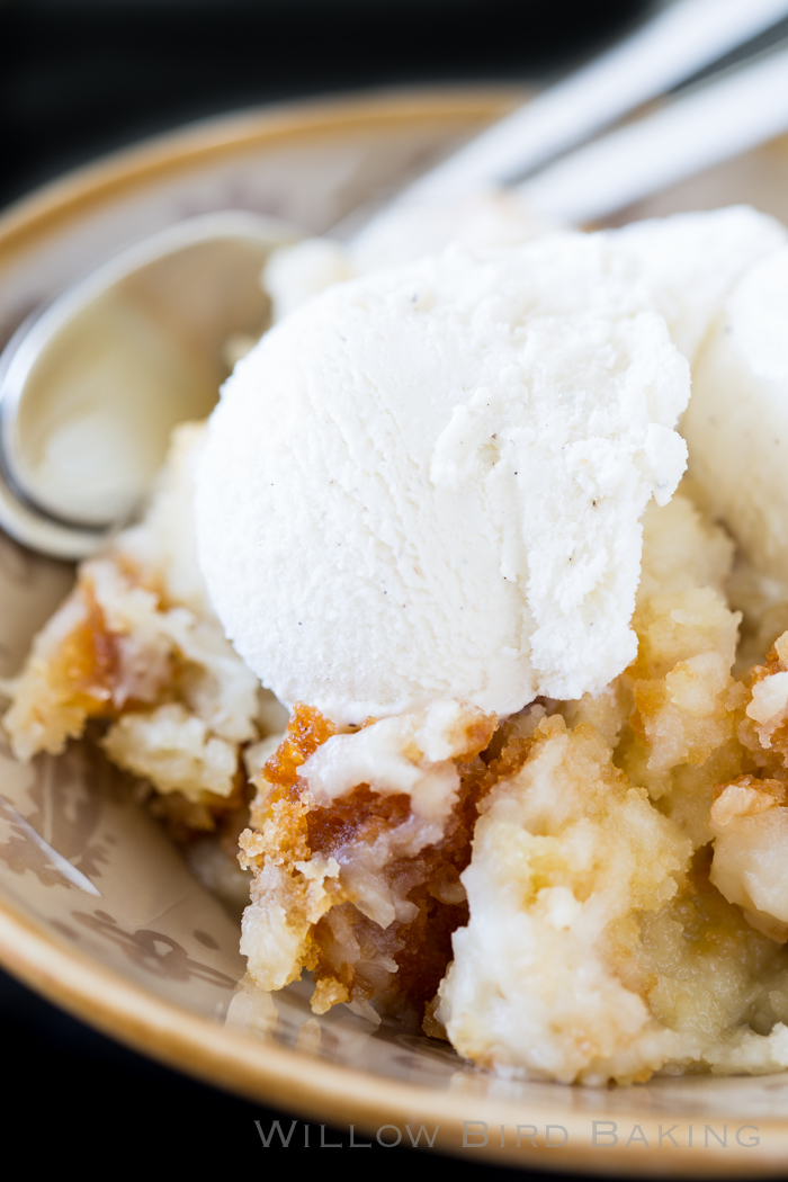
Looking at the scoop of vanilla ice cream located at [445, 482], how wide is it? Answer: Approximately 5.2 centimetres.
Camera-to-scoop of vanilla ice cream located at [445, 482] range? Answer: Roughly 12.7 centimetres.
